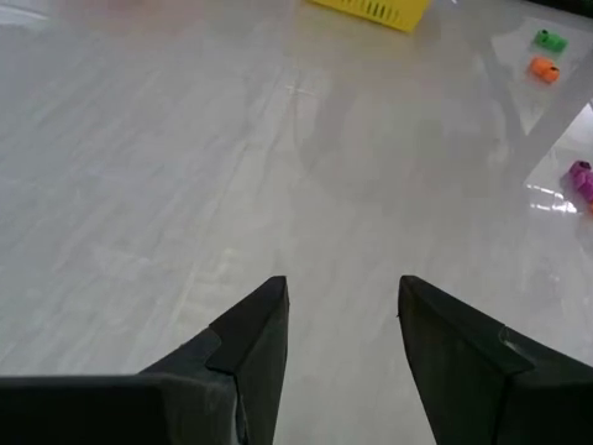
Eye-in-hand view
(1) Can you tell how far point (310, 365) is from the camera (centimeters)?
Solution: Roughly 17.0 centimeters from the viewpoint.
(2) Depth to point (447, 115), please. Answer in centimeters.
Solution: It's roughly 32.4 centimeters from the lens.
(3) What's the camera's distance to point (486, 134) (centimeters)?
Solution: Close to 31.5 centimeters.
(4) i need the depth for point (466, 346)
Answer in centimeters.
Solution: Somewhere near 6.7 centimeters.
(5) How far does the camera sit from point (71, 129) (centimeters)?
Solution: Its depth is about 23.7 centimeters.
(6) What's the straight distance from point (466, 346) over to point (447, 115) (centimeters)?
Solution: ~29.4 centimeters
